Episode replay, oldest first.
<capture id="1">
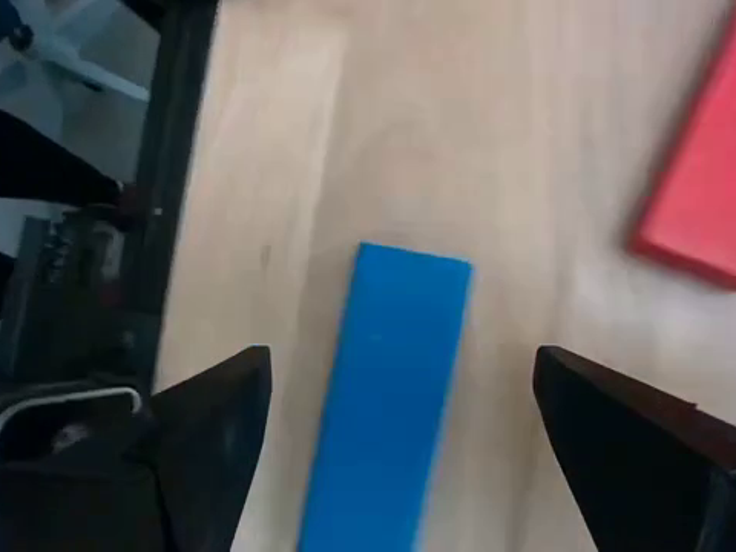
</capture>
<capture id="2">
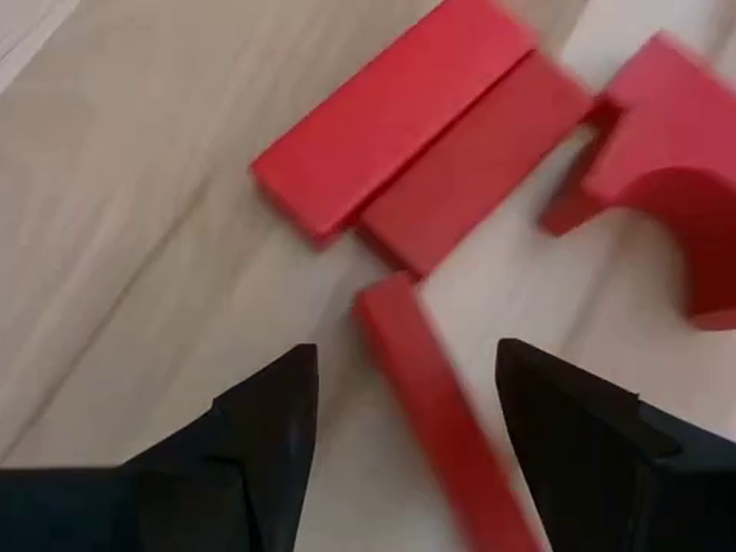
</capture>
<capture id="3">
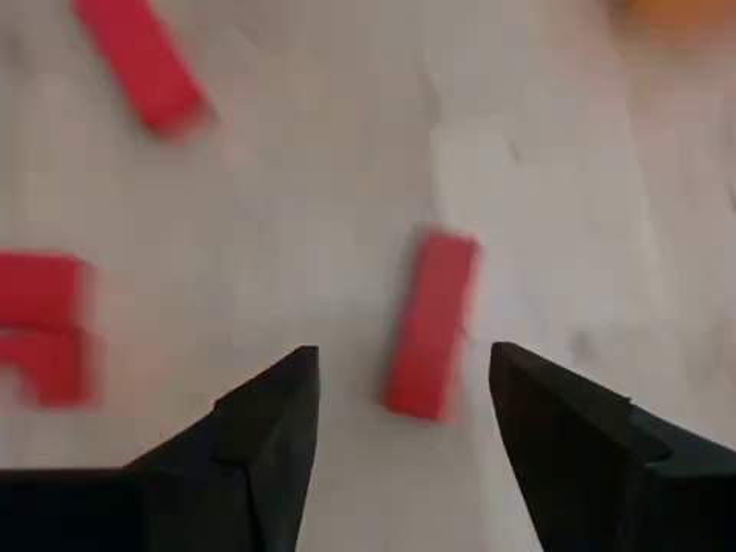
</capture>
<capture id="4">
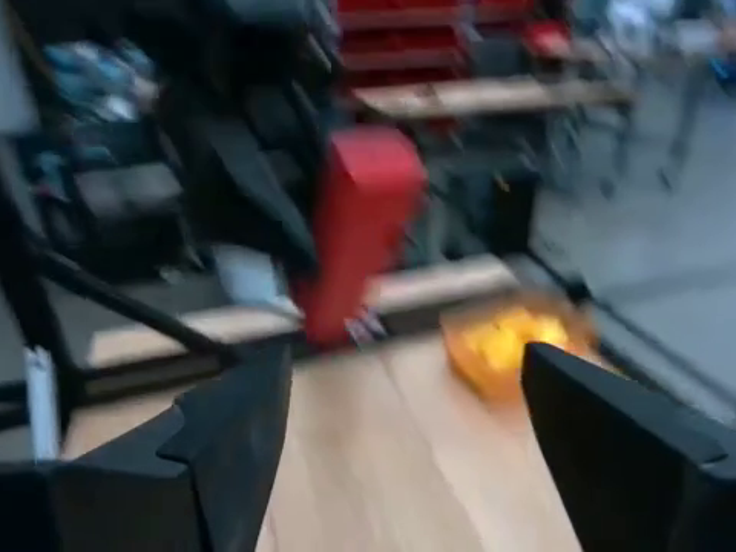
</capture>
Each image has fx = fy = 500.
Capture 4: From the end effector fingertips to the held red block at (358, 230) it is 0.070m.
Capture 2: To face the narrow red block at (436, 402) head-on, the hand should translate 0.007m to the right and 0.011m down.
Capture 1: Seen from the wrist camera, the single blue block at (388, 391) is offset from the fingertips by 0.004m to the left.
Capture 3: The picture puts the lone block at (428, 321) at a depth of 0.194m.
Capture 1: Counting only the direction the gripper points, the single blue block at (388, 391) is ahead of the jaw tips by 0.005m.
